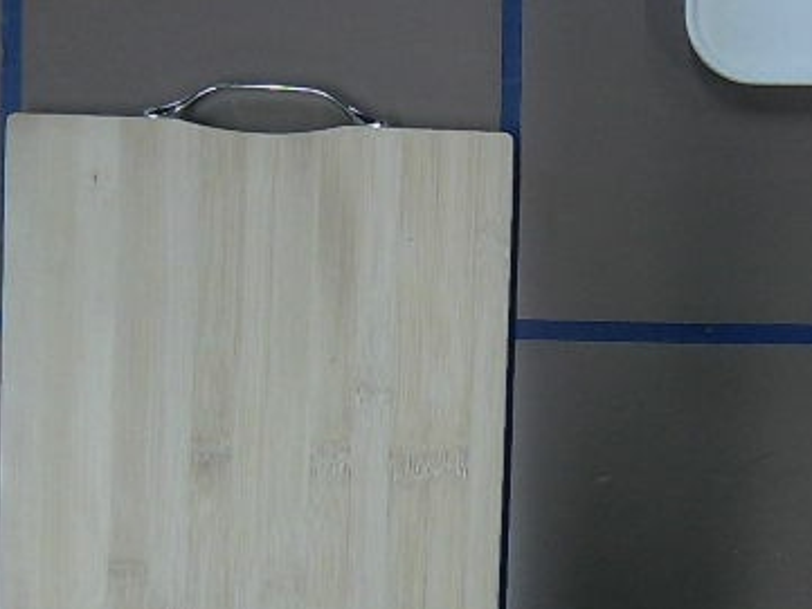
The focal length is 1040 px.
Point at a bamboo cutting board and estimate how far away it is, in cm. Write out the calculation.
Location: (255, 322)
Opposite edges: (3, 456), (502, 470)
Span in the image = sqrt((502 - 3)^2 + (470 - 456)^2) = 499 px
Physical span: about 24.1 cm
Depth = focal length * physical span / span in the image = 1040 * 24.1 / 499 = 50.2 cm
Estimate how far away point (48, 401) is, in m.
0.503
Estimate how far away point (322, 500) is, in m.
0.507
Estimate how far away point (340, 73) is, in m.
0.509
